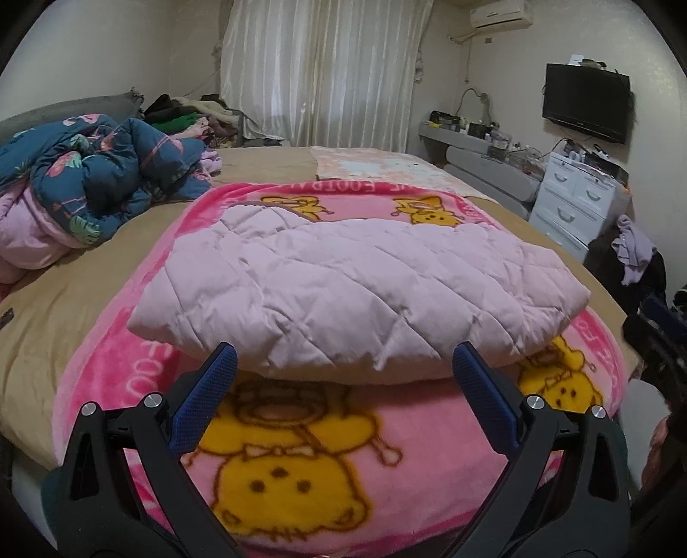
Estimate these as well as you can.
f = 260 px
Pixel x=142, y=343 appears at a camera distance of 273 millimetres.
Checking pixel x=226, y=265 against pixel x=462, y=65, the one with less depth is pixel x=226, y=265.
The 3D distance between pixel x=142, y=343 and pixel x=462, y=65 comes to 3639 millimetres.
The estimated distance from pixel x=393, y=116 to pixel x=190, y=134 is 2115 millimetres.
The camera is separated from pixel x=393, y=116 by 2564 millimetres.
